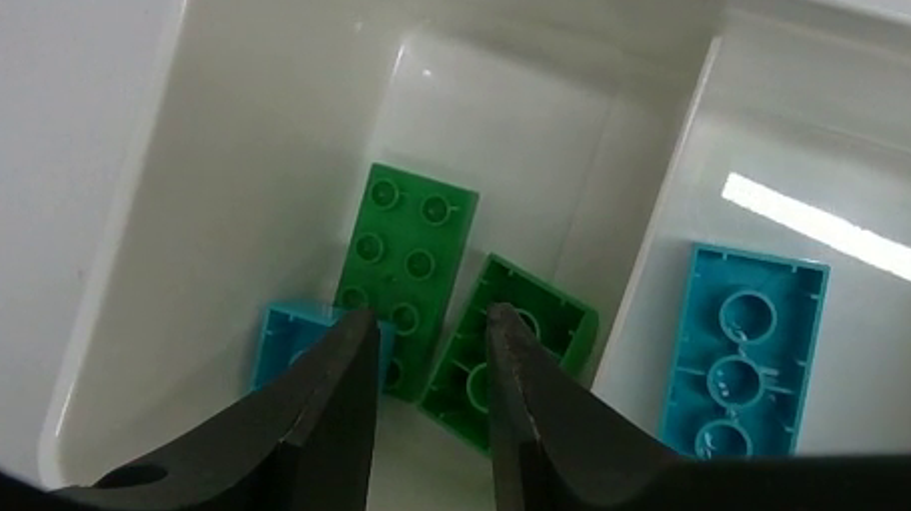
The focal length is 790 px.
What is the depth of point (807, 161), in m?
0.21
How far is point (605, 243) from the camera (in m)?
0.22
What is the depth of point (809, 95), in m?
0.17
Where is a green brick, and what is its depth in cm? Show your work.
Location: (411, 229)
Edges: (344, 267), (450, 297)
Apparent size = √((450 - 344)² + (297 - 267)²) = 110 px
Real size ≈ 3.3 cm
Distance = focal length · real size / apparent size = 790 · 3.3 / 110 = 23.7 cm
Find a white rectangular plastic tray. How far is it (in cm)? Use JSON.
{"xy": [643, 89], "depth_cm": 21.7}
